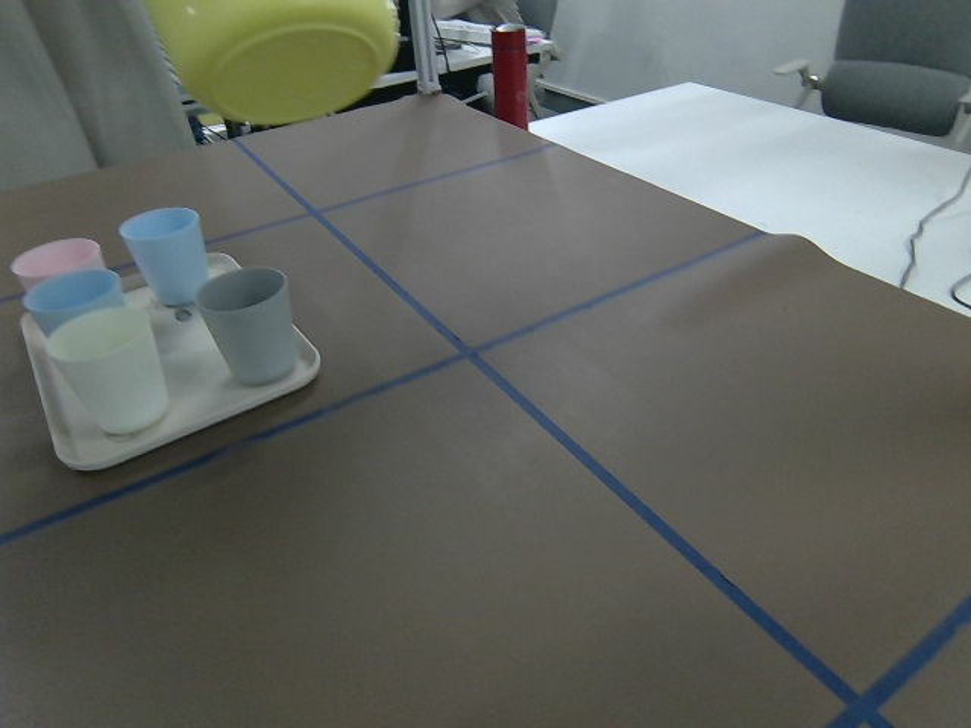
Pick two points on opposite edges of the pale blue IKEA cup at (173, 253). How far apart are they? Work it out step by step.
Physical span ≈ 6.8 cm
Endpoints: (142, 270), (202, 238)
Span in the image = √((202 - 142)² + (270 - 238)²) = 68 px
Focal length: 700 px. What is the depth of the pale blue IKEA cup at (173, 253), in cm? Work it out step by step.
Depth = focal length · physical span / span in the image = 700 · 6.8 / 68 = 70.0 cm
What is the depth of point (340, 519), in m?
0.492
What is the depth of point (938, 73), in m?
2.023
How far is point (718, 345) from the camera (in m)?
0.633
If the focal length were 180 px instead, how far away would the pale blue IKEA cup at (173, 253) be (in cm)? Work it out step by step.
Depth = focal length · physical span / span in the image = 180 · 6.8 / 68 = 18.0 cm
